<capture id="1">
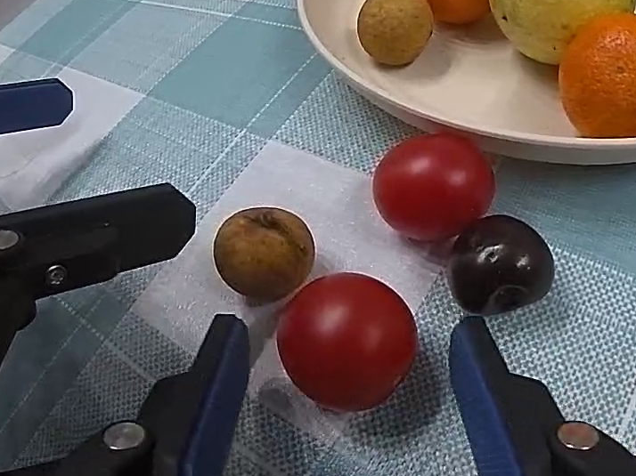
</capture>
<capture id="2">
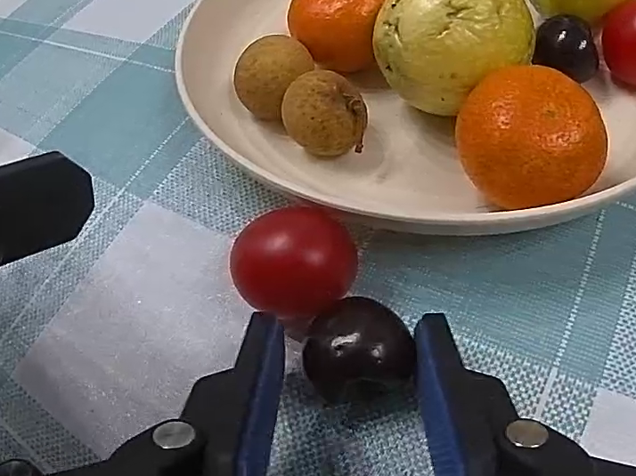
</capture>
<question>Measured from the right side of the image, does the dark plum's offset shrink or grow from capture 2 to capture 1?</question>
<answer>shrink</answer>
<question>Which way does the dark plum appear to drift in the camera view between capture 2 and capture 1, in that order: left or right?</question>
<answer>right</answer>
